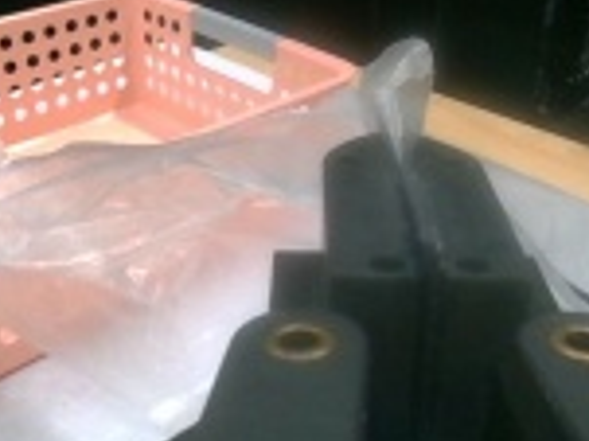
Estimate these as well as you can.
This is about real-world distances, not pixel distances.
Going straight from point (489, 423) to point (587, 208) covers 42 cm.
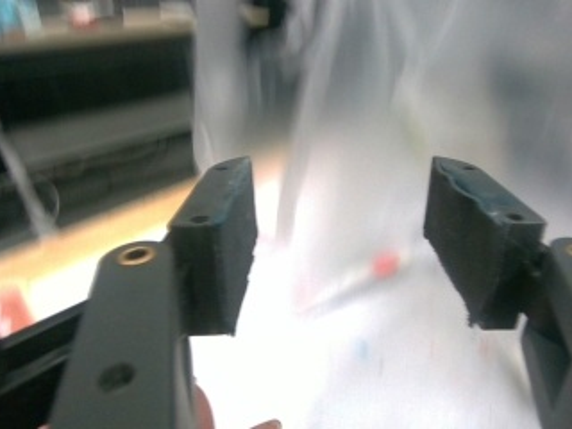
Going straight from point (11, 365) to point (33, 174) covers 168 cm.
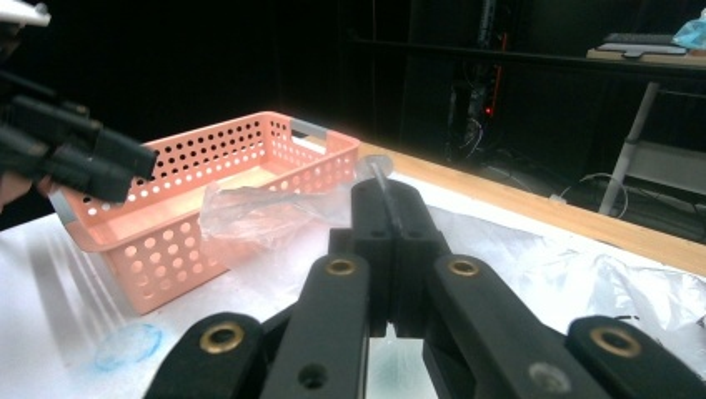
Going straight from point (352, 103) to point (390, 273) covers 146 cm.
